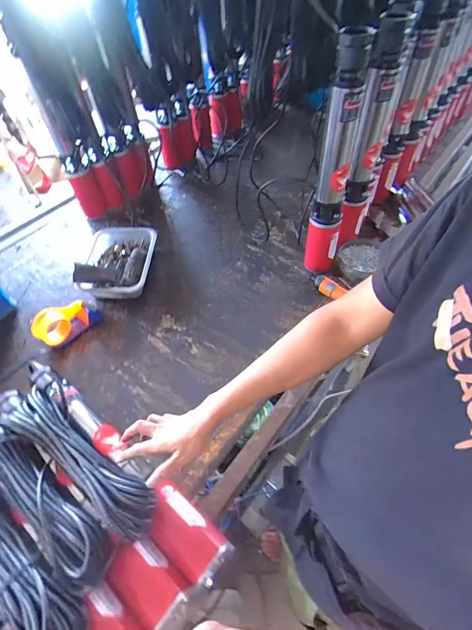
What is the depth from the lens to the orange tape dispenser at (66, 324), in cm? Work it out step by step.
Opposite edges: (37, 339), (88, 303)
True size parallel to the image plane ~ 15.8 cm
Size in the image = sqrt((88 - 37)**2 + (339 - 303)**2) = 62 px
Focal length ~ 340 px
Depth = focal length * true size / size in the image = 340 * 15.8 / 62 = 86.6 cm
